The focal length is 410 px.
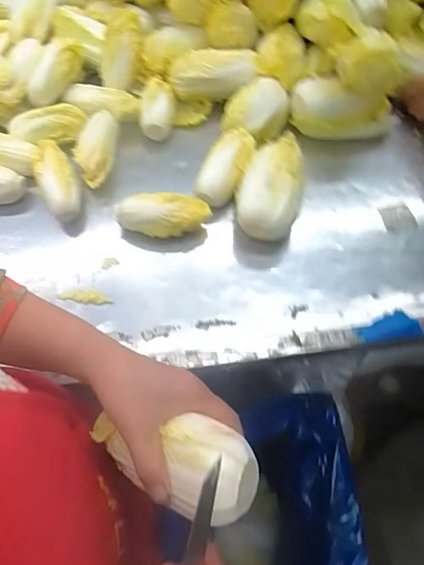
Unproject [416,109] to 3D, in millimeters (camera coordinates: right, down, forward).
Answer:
(304, -260, 636)

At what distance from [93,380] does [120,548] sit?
0.417ft

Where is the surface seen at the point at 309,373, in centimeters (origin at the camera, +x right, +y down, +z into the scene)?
(19.7, 18.5, 86.6)

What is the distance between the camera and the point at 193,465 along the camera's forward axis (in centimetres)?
29.4

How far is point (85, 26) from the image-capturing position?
2.105 ft

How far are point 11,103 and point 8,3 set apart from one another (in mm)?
207

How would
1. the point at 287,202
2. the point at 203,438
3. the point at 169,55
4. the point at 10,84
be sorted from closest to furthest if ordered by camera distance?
the point at 203,438
the point at 287,202
the point at 10,84
the point at 169,55

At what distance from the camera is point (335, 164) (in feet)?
1.962

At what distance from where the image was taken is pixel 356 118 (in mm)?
616

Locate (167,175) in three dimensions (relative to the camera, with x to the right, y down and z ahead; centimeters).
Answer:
(-6.4, -15.4, 58.9)

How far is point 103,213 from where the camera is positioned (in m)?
0.547

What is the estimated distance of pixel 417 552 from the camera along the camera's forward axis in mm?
896

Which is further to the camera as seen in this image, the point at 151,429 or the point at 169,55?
the point at 169,55

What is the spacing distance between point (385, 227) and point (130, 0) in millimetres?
531

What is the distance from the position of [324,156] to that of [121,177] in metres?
0.293

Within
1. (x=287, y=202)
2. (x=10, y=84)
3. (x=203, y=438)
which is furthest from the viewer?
(x=10, y=84)

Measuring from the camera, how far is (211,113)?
647 millimetres

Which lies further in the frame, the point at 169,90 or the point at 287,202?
the point at 169,90

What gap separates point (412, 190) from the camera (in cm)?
59.0

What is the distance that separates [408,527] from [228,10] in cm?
105.1

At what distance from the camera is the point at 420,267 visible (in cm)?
53.0

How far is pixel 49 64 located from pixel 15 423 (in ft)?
1.802

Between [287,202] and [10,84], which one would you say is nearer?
[287,202]
